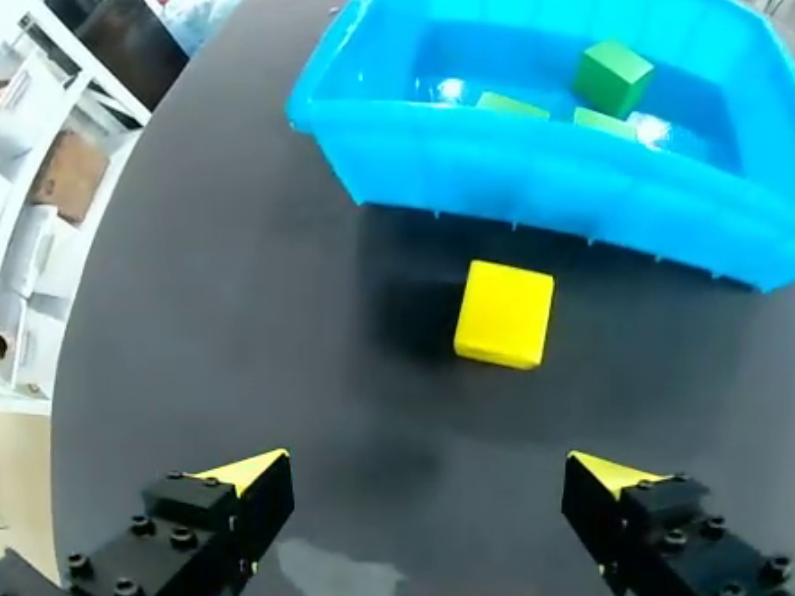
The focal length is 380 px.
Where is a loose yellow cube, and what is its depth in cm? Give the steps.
Pixel: (505, 315)
Edges: (459, 307), (547, 324)
Span in pixels = √((547 - 459)² + (324 - 307)²) = 90 px
Actual span ≈ 3.1 cm
Depth = focal length · actual span / span in pixels = 380 · 3.1 / 90 = 13.1 cm
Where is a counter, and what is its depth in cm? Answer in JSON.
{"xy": [284, 349], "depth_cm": 16.3}
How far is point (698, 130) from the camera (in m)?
0.16
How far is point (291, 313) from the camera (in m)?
0.17
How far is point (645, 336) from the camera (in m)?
0.15
